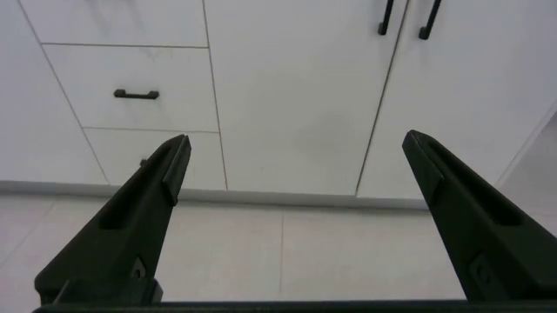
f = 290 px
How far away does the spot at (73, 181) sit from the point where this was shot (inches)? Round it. 34 in.
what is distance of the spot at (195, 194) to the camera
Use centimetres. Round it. 90 cm.
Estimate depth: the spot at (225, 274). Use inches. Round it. 30 in.
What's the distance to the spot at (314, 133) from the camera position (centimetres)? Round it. 71 cm.
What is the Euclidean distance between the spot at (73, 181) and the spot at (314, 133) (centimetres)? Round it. 75 cm.
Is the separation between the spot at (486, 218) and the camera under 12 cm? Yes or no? Yes.
